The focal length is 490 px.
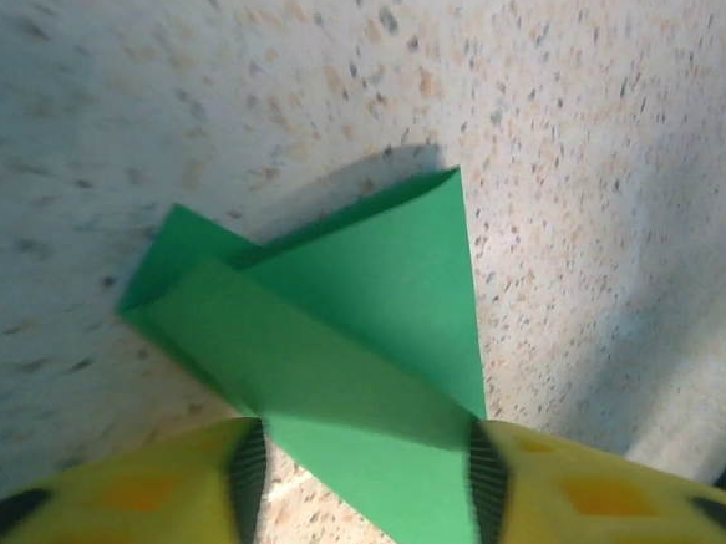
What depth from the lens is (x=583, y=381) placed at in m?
0.193

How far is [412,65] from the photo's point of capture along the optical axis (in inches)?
3.95

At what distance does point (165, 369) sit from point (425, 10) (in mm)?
87

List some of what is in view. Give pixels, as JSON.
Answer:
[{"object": "paper plane", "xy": [336, 328]}]

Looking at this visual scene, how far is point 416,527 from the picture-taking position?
13.4 cm

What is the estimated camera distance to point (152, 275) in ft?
0.262

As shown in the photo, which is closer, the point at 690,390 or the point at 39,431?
the point at 39,431

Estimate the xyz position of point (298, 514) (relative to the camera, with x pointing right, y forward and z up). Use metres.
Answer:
(-0.016, 0.116, -0.058)

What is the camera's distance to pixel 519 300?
0.149m

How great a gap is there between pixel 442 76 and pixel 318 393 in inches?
2.87

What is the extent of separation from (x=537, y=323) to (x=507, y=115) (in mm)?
70

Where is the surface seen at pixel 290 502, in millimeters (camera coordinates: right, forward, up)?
(-17, 113, -54)

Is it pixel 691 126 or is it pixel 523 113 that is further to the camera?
pixel 691 126

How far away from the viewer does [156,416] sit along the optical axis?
8.7 cm

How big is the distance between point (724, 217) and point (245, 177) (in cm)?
25.8

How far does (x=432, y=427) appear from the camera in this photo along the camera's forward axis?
110 mm

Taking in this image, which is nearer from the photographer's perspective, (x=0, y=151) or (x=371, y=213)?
(x=0, y=151)

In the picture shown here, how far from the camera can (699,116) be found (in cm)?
19.3
